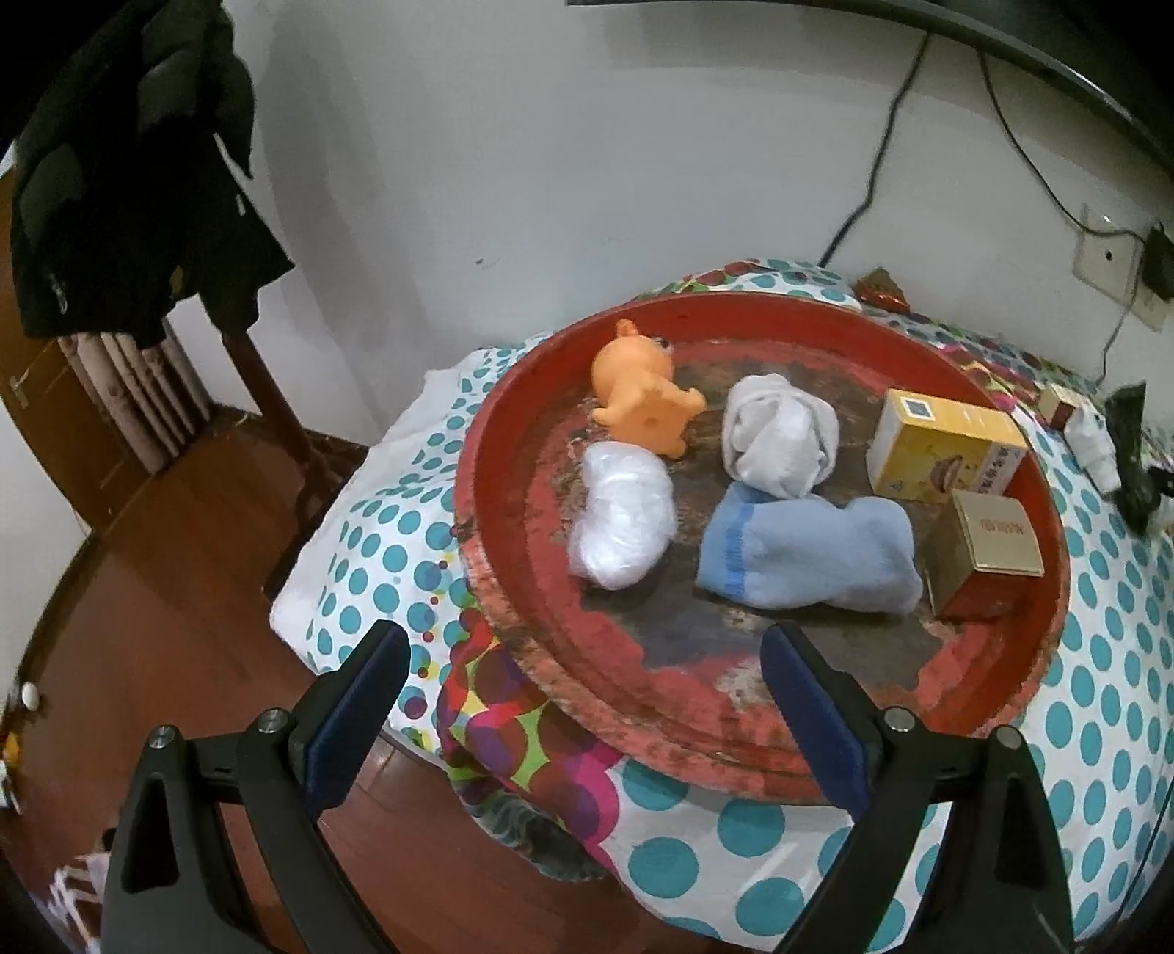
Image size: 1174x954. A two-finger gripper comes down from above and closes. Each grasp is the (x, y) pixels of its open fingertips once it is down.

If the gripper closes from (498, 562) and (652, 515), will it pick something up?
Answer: No

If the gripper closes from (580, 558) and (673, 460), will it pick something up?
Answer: No

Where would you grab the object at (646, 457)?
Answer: [[558, 532], [700, 545]]

